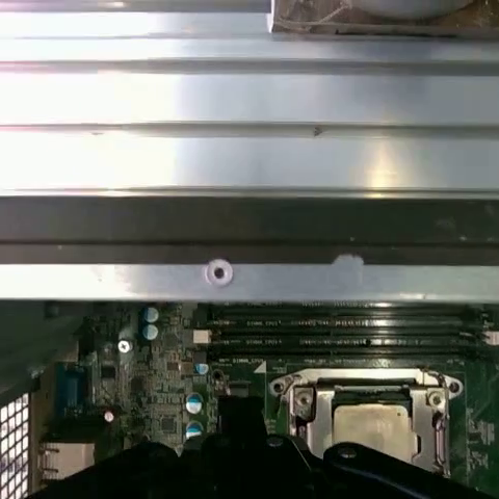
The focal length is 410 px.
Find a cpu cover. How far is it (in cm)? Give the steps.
Pixel: (362, 387)
Endpoints: (272, 396), (448, 425)
Size in pixels = sqrt((448 - 272)**2 + (425 - 396)**2) = 178 px
True size ~ 9.2 cm
Depth = focal length * true size / size in pixels = 410 * 9.2 / 178 = 21.2 cm
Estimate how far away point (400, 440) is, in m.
0.209
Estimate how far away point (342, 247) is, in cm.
7.4
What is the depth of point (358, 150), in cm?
25.4
